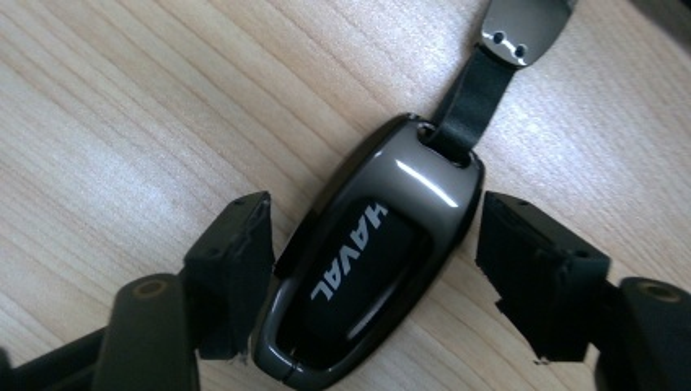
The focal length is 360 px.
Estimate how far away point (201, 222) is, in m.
0.114
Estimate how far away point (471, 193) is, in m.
0.095
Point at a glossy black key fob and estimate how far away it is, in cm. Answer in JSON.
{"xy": [382, 228], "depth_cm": 10.1}
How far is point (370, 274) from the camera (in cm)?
10.4
